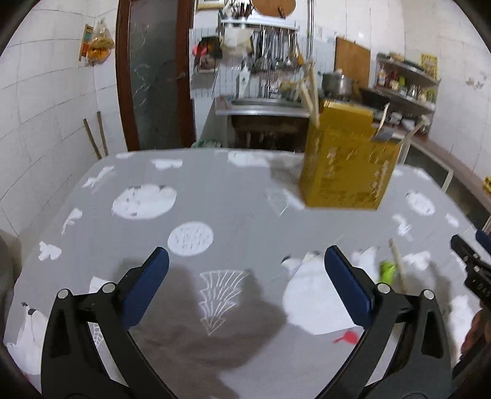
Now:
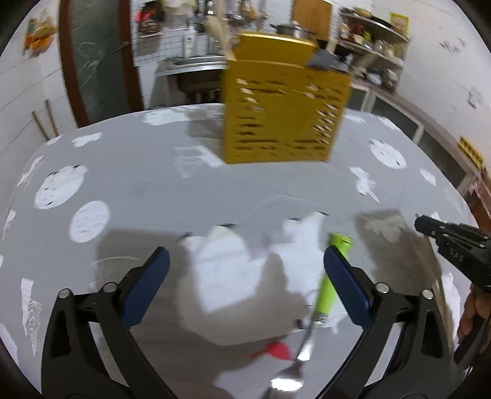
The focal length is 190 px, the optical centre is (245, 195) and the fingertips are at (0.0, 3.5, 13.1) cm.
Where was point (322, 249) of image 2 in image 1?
[376, 271]
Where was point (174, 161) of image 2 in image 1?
[266, 201]
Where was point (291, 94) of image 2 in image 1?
[359, 158]
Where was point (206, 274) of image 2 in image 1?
[303, 286]
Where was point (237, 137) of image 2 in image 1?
[318, 188]
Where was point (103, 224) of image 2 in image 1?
[208, 243]
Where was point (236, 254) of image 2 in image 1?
[323, 272]
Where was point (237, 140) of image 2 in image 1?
[318, 190]
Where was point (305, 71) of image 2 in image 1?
[371, 142]
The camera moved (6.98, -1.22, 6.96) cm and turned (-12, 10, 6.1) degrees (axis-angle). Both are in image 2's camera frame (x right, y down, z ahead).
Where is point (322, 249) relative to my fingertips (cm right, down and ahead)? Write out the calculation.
In image 1: (376, 271)
Lens distortion: too large to triangulate
Estimated depth ~ 16.3 cm
Right of the camera ~ 7.2 cm
Down from the camera ~ 5.1 cm
From the fingertips = (right, down, depth) - fingertips = (7.2, 5.1, 16.3) - (0.0, 3.5, 13.1) = (7.2, 1.6, 3.2) cm
Between the fingers? no
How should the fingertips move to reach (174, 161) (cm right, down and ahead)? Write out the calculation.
In image 1: (266, 201)
Lens distortion: too large to triangulate
Estimated depth ~ 23.1 cm
Right of the camera ~ -9.3 cm
Down from the camera ~ -4.4 cm
From the fingertips = (right, down, depth) - fingertips = (-9.3, -4.4, 23.1) - (0.0, 3.5, 13.1) = (-9.3, -7.9, 10.0) cm
Between the fingers? no
